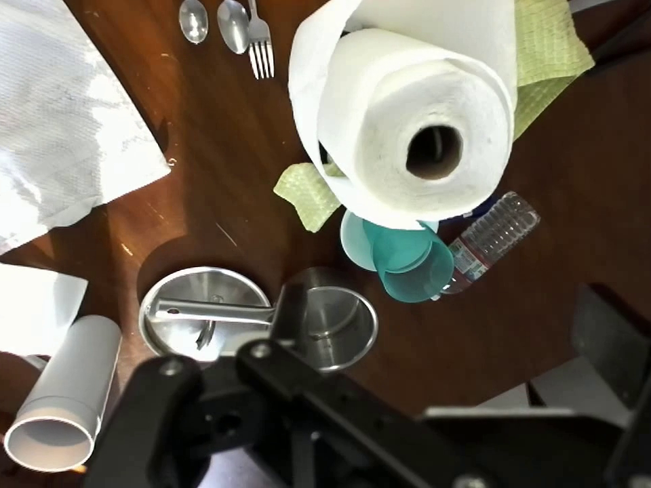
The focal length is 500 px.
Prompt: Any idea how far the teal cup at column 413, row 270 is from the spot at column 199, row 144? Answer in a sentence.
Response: The distance is about 306 mm.

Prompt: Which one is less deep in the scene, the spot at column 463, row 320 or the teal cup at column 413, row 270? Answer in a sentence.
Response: The teal cup at column 413, row 270 is closest.

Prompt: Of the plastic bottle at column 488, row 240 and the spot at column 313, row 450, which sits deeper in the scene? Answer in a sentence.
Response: The plastic bottle at column 488, row 240 is the farther one.

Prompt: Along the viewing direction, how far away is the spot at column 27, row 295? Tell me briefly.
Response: Roughly 676 mm from the viewpoint.

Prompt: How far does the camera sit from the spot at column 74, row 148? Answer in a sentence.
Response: I'd say 601 mm.

